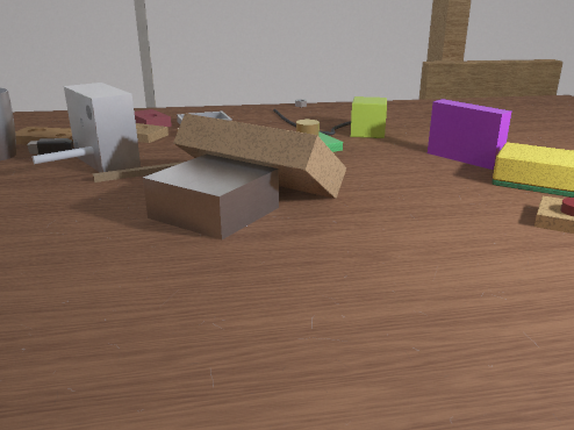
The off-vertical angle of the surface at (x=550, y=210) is 88 degrees.
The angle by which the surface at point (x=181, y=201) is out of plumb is 0 degrees.
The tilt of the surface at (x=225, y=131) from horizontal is 52 degrees.
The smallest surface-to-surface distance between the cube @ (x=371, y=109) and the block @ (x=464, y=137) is 8.5 cm.
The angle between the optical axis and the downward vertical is 67 degrees.
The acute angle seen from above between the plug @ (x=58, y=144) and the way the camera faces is 85 degrees.
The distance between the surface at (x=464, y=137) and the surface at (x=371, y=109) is 15.3 cm.
